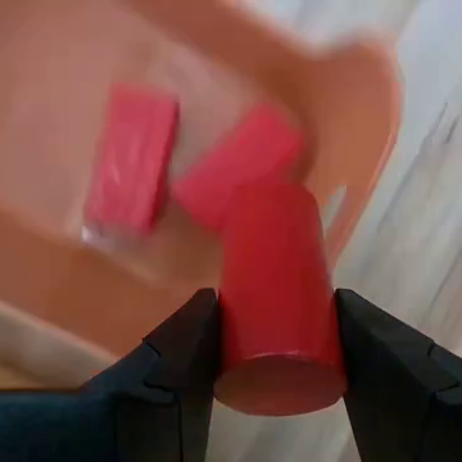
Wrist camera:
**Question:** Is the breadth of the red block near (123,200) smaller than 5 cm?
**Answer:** yes

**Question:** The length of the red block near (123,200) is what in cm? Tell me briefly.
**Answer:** Around 6.3 cm long.

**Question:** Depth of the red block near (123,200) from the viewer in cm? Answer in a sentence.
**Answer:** Its depth is about 18.1 cm.

